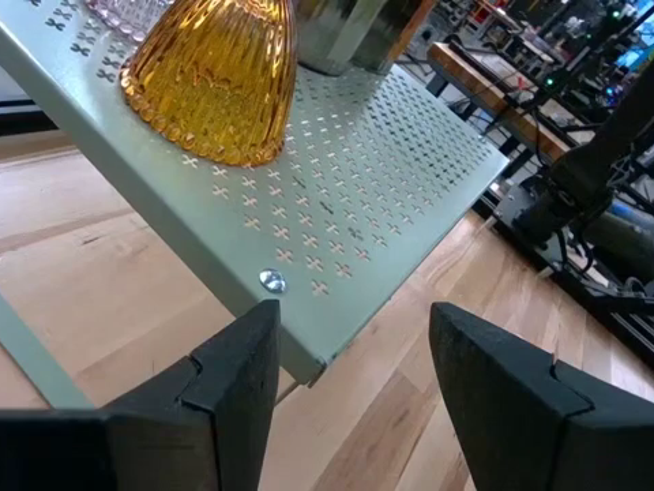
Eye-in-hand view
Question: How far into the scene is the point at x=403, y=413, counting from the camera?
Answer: approximately 33.6 cm

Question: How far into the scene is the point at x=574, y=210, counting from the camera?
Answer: approximately 63.4 cm

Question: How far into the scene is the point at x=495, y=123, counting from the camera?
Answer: approximately 157.6 cm

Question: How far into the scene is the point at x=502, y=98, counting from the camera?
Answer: approximately 153.7 cm

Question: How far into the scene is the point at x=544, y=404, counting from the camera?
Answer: approximately 6.1 cm

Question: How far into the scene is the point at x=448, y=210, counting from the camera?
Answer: approximately 24.6 cm

